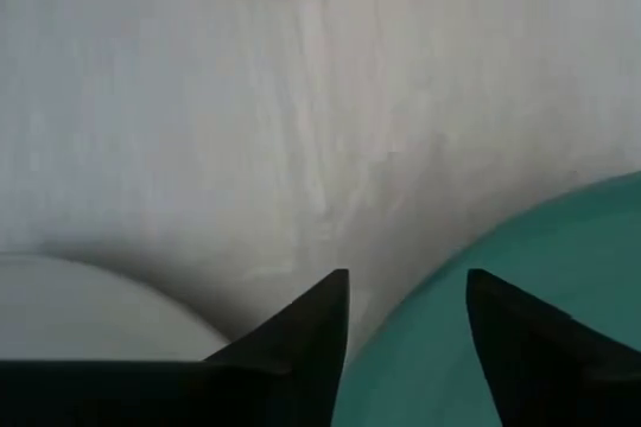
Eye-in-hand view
### Q: how far are the fingertips from the green plate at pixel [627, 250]?
A) 18.1 centimeters B) 12.7 centimeters C) 8.9 centimeters
C

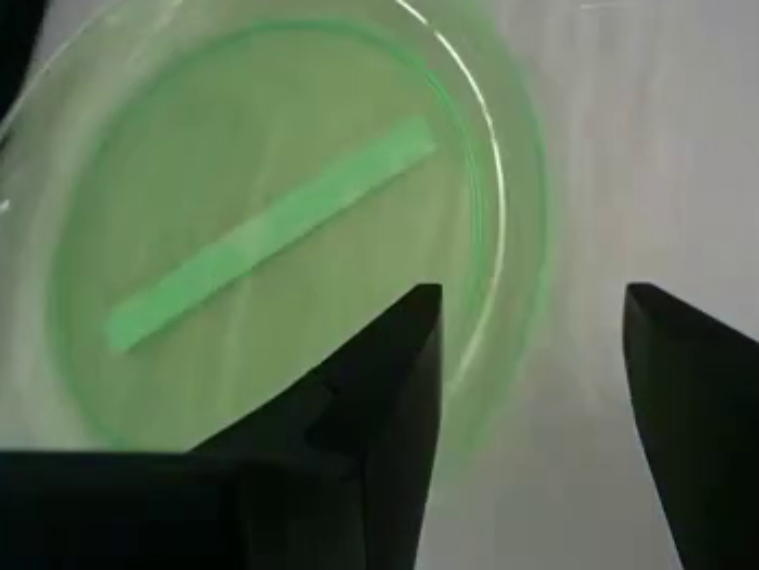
### Q: how far are the fingertips from the green plate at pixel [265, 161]?
A) 20.1 centimeters B) 4.2 centimeters C) 9.2 centimeters
C

